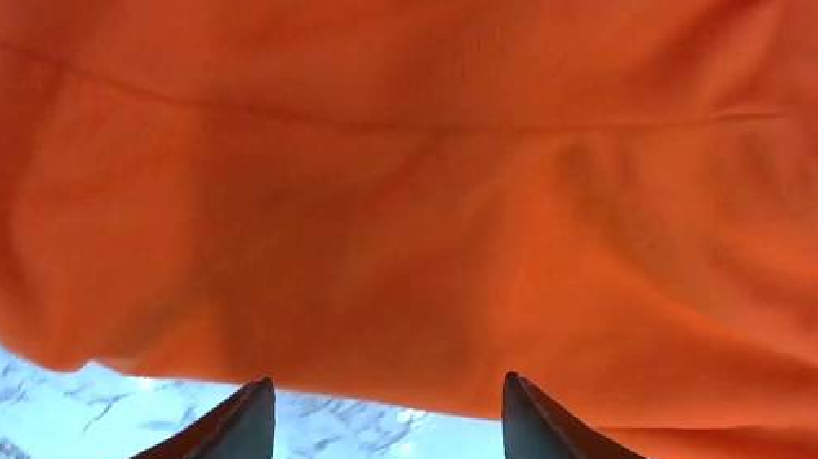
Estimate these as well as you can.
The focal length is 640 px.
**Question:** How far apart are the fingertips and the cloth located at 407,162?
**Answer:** I'd put it at 54 mm.

